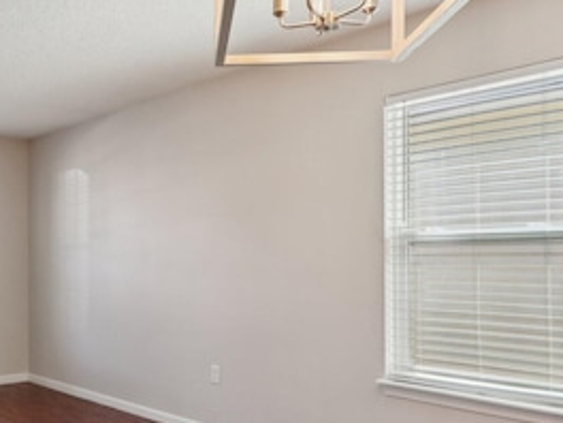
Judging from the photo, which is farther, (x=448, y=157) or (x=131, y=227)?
(x=131, y=227)

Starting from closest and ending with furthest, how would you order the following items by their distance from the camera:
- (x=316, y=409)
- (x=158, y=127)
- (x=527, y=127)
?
(x=527, y=127) → (x=316, y=409) → (x=158, y=127)

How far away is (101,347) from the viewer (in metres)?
5.38

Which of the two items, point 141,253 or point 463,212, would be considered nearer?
point 463,212

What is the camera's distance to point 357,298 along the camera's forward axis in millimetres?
3769

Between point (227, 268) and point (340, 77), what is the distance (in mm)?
1430

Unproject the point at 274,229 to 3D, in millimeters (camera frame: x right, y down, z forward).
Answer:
(-72, 119, 4168)

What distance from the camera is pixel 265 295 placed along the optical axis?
13.7 ft

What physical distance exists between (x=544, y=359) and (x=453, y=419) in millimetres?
519

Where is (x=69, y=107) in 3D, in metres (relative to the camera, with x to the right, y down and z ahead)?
(-1.76, -0.86, 5.14)

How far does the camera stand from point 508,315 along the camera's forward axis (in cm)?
331

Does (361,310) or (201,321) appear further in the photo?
(201,321)

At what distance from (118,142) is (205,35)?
77.3 inches

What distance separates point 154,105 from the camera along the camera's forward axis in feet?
16.6

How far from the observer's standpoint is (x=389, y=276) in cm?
366

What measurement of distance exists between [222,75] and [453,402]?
8.28 ft

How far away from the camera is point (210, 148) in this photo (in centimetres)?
462

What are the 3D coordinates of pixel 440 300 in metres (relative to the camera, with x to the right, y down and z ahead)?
(0.77, 0.46, 3.54)

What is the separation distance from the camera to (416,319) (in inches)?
142

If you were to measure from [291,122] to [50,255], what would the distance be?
3.14m

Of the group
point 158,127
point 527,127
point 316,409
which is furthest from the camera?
point 158,127

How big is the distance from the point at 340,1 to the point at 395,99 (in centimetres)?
66

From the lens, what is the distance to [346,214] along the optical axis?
3.84 meters
